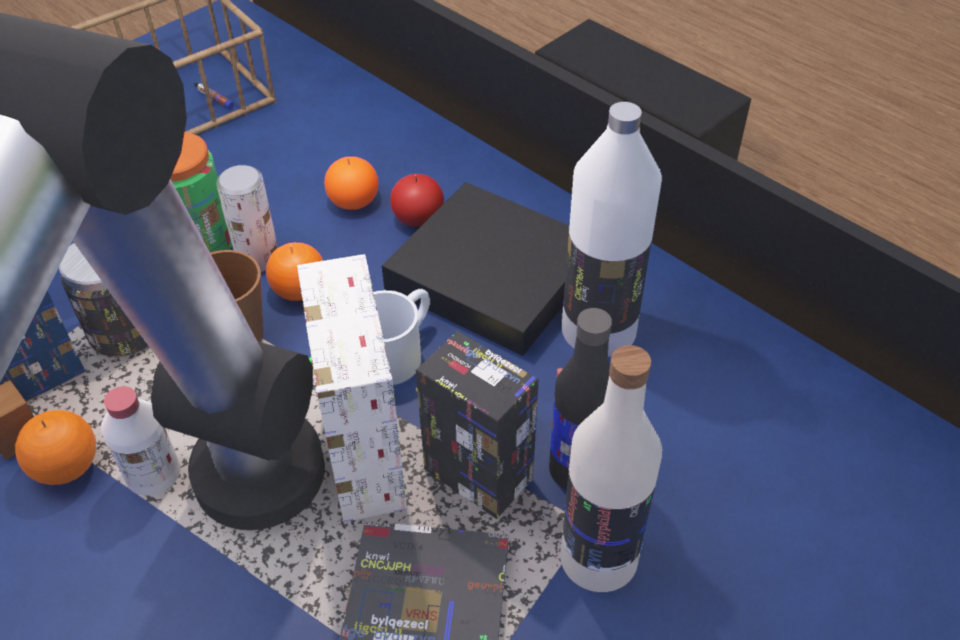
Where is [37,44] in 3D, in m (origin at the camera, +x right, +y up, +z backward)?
(-0.256, 0.159, -0.583)

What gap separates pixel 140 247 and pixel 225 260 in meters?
0.461

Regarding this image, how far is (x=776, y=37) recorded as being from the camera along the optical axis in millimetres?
2813

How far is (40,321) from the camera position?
1066 mm

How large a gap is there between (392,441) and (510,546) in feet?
0.556

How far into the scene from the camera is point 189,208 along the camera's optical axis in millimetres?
1185

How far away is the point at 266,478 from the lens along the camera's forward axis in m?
0.996

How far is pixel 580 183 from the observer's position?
100.2 centimetres

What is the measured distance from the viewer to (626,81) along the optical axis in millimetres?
2166

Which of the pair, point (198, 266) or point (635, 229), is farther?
point (635, 229)

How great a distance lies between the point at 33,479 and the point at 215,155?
554mm

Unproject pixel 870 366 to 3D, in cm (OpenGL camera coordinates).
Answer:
(45.8, -5.5, -118.2)

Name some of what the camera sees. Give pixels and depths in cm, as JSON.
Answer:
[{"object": "can", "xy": [247, 213], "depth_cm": 117.7}]

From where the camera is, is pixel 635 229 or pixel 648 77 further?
pixel 648 77

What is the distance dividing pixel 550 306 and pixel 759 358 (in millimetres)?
246

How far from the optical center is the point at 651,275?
49.06 inches

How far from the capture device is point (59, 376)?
1.128 meters

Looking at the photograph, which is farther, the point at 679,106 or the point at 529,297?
the point at 679,106
